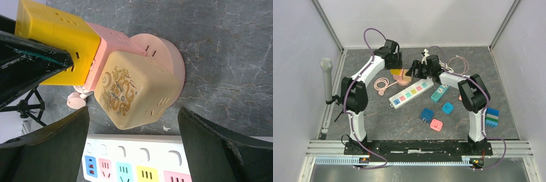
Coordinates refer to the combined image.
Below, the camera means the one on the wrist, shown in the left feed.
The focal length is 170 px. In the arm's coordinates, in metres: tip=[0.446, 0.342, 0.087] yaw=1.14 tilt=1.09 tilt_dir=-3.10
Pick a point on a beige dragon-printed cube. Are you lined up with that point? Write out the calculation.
Beige dragon-printed cube: pixel (134, 90)
Where the gripper would land if lowered vertically: (133, 109)
Offset right in the picture ≈ 0.012 m
Offset up in the picture ≈ 0.017 m
Picture right, in the arm's axes = (cos(yaw), sin(yaw)) = (cos(1.14), sin(1.14)) = (0.418, 0.909)
Picture up, in the arm's axes = (-sin(yaw), cos(yaw)) = (-0.909, 0.418)
Move = offset right × picture right + offset up × picture up = 0.012 × (0.418, 0.909) + 0.017 × (-0.909, 0.418) = (-0.010, 0.018) m
Target = tip + move = (0.446, 0.342) + (-0.010, 0.018) = (0.436, 0.360) m
Length of the move = √((-0.010)² + 0.018²) = 0.021 m
Lined up (within 0.02 m)? 0.021 ≥ 0.02, so no
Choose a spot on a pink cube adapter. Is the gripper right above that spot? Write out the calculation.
Pink cube adapter: pixel (108, 52)
Where the gripper would land if lowered vertically: (133, 109)
Offset right in the picture ≈ -0.024 m
Offset up in the picture ≈ 0.054 m
Picture right, in the arm's axes = (cos(yaw), sin(yaw)) = (cos(1.14), sin(1.14)) = (0.418, 0.909)
Picture up, in the arm's axes = (-sin(yaw), cos(yaw)) = (-0.909, 0.418)
Move = offset right × picture right + offset up × picture up = -0.024 × (0.418, 0.909) + 0.054 × (-0.909, 0.418) = (-0.059, 0.001) m
Target = tip + move = (0.446, 0.342) + (-0.059, 0.001) = (0.387, 0.343) m
Length of the move = √((-0.059)² + 0.001²) = 0.059 m
Lined up (within 0.02 m)? 0.059 ≥ 0.02, so no
